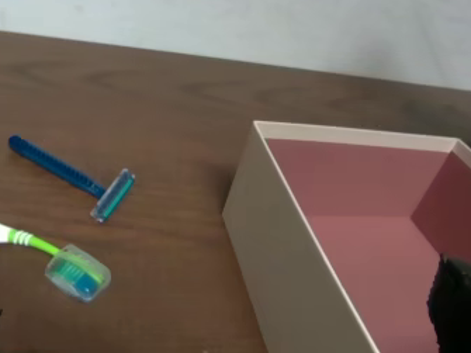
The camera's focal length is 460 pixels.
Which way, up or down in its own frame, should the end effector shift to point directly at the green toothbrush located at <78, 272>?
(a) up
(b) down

b

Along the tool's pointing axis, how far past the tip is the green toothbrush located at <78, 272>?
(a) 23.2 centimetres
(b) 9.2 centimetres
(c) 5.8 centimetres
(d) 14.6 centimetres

d

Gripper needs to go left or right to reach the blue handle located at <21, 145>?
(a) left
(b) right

a

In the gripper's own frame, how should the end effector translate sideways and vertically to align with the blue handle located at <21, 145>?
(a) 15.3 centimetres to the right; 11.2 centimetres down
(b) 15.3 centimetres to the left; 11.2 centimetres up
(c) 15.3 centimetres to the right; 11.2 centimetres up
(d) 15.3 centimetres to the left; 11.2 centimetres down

d

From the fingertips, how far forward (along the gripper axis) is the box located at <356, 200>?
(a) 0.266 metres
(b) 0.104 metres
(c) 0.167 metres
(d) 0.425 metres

a

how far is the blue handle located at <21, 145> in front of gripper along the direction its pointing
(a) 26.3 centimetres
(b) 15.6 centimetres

a

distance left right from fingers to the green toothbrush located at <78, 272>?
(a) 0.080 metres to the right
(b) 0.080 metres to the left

b

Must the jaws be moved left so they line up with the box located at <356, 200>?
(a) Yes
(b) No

b

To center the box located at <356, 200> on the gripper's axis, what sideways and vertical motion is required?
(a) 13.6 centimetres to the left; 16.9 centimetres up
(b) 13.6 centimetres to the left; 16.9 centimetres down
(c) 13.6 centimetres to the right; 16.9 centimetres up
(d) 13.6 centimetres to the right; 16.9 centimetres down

d

